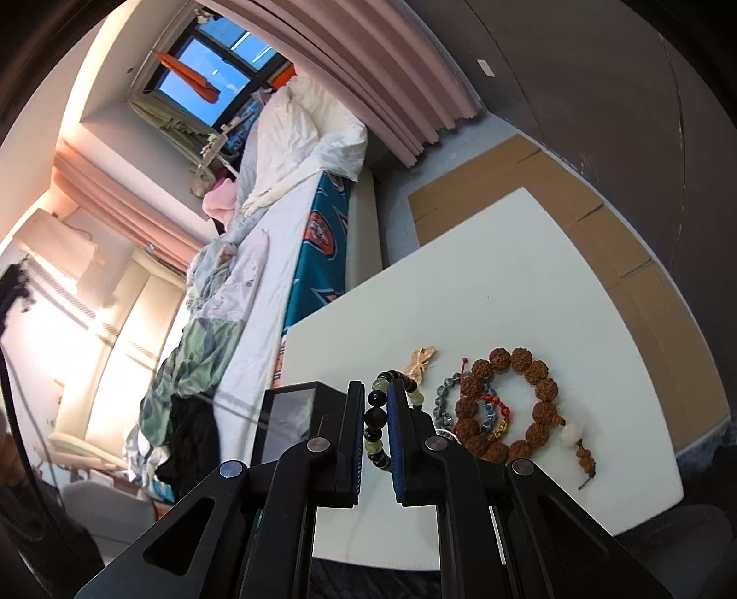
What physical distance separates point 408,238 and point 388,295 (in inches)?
34.73

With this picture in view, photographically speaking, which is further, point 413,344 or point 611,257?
point 611,257

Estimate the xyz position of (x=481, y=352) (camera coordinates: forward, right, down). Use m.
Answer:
(0.245, 0.099, 0.032)

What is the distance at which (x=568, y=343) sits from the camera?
0.189m

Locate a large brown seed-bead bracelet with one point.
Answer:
[507, 400]

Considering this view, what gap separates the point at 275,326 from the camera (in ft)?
1.776

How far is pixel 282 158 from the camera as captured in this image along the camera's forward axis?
1.305 metres

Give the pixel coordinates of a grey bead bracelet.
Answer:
(443,397)

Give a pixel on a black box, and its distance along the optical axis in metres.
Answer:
(294, 405), 0.330 metres

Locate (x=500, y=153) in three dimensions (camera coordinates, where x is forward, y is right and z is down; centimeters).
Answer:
(105.3, 58.9, -75.1)

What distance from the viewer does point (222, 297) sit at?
792 millimetres

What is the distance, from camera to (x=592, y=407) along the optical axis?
153mm

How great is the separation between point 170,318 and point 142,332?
326mm

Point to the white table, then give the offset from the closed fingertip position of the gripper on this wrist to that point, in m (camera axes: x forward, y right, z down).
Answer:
(507, 277), offset (0.131, 0.133, -0.076)

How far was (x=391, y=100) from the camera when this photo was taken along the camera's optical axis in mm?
1185

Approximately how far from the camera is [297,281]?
24.06 inches

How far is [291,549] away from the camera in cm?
3.9

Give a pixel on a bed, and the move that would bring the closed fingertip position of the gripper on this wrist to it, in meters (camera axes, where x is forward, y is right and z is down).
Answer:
[258, 258], offset (0.720, -0.366, -0.224)

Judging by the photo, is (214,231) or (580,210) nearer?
(580,210)

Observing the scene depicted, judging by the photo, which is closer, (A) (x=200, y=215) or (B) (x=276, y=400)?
(B) (x=276, y=400)

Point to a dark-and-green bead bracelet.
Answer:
(375, 426)

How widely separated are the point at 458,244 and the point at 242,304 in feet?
2.083

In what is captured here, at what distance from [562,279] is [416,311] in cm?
16.6
